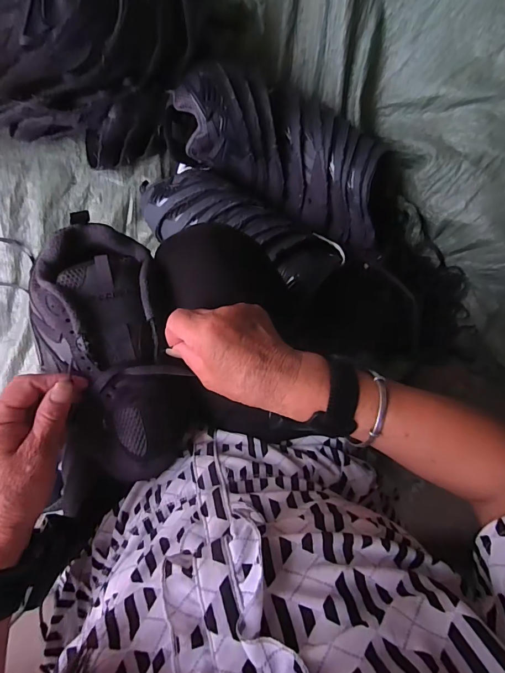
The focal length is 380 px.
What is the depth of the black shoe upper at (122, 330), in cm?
35.1
